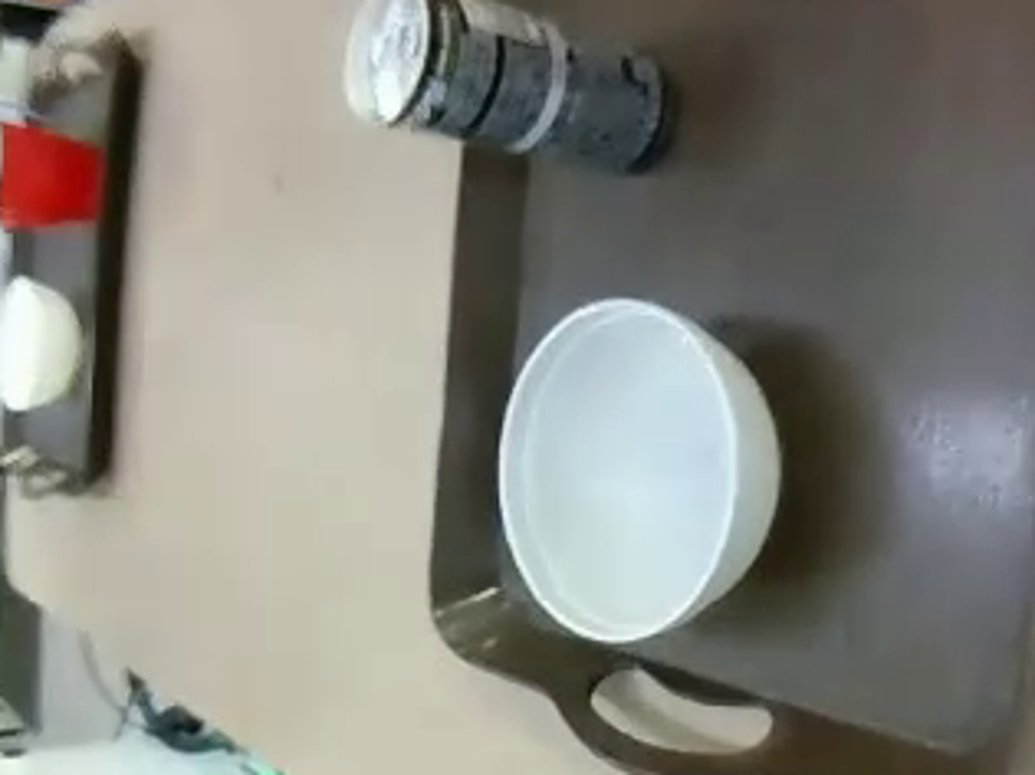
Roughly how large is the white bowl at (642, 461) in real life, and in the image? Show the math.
Physical span ~ 11.2 cm
Edge pixels: (640, 303), (640, 638)
Span in pixels = 638 - 303 = 335 px
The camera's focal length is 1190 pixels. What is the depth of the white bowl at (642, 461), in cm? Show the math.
Distance from the camera = focal length * physical span / span in pixels = 1190 * 11.2 / 335 = 39.8 cm
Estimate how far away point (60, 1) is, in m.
3.093
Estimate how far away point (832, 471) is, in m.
0.384
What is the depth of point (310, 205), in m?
0.669
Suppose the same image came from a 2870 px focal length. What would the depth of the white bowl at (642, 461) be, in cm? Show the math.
Distance from the camera = focal length * physical span / span in pixels = 2870 * 11.2 / 335 = 96.0 cm
